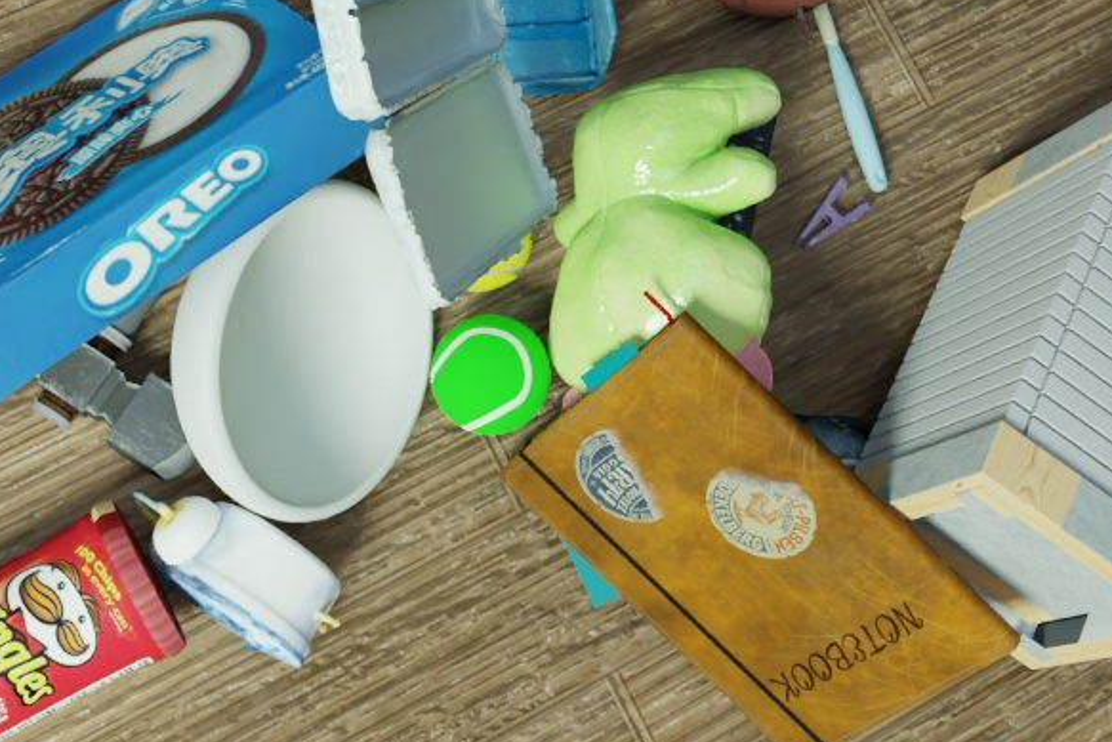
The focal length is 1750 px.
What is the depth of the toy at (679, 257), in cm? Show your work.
Opposite edges: (770, 77), (757, 381)
Physical size ≈ 16.4 cm
Apparent size = √((770 − 757)² + (381 − 77)²) = 304 px
Depth = focal length × physical size ÷ apparent size = 1750 × 16.4 ÷ 304 = 94.4 cm
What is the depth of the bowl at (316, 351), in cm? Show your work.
Opposite edges: (314, 187), (314, 522)
Physical size ≈ 17.5 cm
Apparent size = 522 − 187 = 335 px
Depth = focal length × physical size ÷ apparent size = 1750 × 17.5 ÷ 335 = 91.4 cm
